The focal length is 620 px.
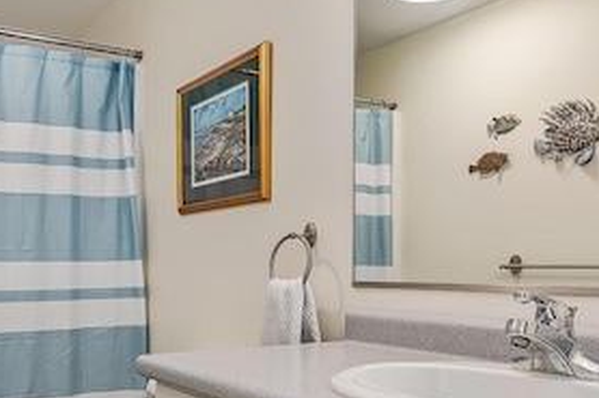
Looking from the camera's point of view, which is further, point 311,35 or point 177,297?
point 177,297

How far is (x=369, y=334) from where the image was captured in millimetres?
1425

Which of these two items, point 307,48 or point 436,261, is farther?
point 307,48

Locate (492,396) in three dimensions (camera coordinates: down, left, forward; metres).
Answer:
(0.34, -0.32, 1.08)

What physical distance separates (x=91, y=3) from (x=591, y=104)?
227 centimetres

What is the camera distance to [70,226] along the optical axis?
2220mm

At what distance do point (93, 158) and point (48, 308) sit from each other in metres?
0.61

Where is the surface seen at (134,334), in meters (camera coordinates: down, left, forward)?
(0.54, 0.65, 2.31)

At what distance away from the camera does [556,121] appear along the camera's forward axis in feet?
4.04

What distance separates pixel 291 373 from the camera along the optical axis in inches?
41.1

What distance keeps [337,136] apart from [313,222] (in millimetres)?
228

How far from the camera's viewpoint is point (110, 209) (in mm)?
2323

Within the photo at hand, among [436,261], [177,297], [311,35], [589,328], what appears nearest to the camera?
[589,328]

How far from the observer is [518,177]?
129 centimetres

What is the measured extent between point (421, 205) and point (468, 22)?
0.39 metres

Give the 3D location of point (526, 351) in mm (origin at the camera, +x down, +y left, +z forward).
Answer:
(264, -373, 1100)

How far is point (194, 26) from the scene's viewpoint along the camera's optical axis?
218 centimetres

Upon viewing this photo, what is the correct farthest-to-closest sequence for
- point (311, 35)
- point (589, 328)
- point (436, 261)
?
point (311, 35)
point (436, 261)
point (589, 328)

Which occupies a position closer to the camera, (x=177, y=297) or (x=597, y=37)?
(x=597, y=37)

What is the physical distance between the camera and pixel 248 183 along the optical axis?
184 centimetres

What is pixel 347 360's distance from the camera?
121cm

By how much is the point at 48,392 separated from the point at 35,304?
1.09ft

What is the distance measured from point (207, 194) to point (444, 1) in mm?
935
